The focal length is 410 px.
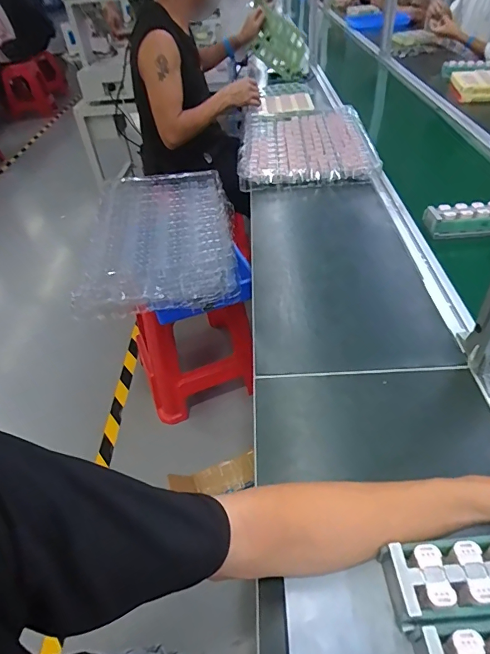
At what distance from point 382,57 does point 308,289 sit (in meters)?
2.270

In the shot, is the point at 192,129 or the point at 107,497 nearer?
the point at 107,497

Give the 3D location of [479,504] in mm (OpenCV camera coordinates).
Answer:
(210, 159, 372)

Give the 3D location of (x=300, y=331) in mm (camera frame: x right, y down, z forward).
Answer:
(91, 8, 671)

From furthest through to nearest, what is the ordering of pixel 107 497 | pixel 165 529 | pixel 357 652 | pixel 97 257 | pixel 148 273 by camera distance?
pixel 97 257 → pixel 148 273 → pixel 357 652 → pixel 165 529 → pixel 107 497

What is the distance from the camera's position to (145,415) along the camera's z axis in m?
1.621

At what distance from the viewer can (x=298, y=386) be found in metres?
0.569

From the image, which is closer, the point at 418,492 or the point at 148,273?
the point at 418,492

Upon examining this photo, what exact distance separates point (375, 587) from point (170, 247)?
0.875 meters

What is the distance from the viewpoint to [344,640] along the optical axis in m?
0.340

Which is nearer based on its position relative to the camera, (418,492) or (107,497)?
(107,497)

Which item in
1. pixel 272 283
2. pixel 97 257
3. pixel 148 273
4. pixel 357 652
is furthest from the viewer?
pixel 97 257

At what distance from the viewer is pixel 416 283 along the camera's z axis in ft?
2.355

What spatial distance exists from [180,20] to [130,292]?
1.162 meters

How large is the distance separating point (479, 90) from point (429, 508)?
1.700 metres

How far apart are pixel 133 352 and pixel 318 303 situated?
117.9cm

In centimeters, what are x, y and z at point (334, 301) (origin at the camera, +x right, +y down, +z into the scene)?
(15.4, -4.4, 71.6)

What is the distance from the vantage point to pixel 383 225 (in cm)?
87.1

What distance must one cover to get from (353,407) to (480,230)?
0.541 meters

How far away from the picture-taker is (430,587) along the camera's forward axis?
32.8 centimetres

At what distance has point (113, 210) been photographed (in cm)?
123.9

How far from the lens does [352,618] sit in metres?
0.350

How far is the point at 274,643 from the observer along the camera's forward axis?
14.61 inches
